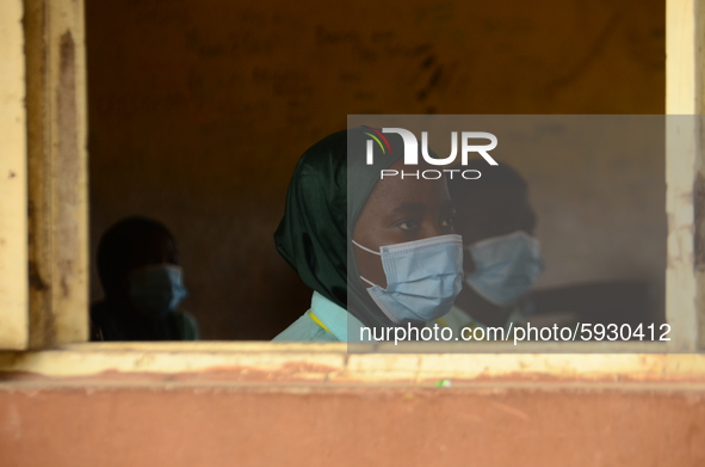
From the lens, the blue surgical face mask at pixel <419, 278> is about 1106 millimeters away.
